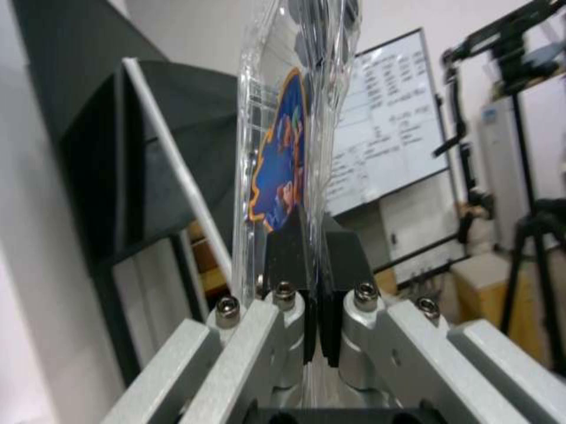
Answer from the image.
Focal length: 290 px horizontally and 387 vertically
[INFO] front-most of the spot at (427,240), the spot at (12,267): the spot at (12,267)
[INFO] line length the spot at (437,269) to the spot at (28,341): 274 centimetres
[INFO] the spot at (433,22) z distance from camera: 227 centimetres
[INFO] shallower of the spot at (28,341) and the spot at (437,269): the spot at (28,341)
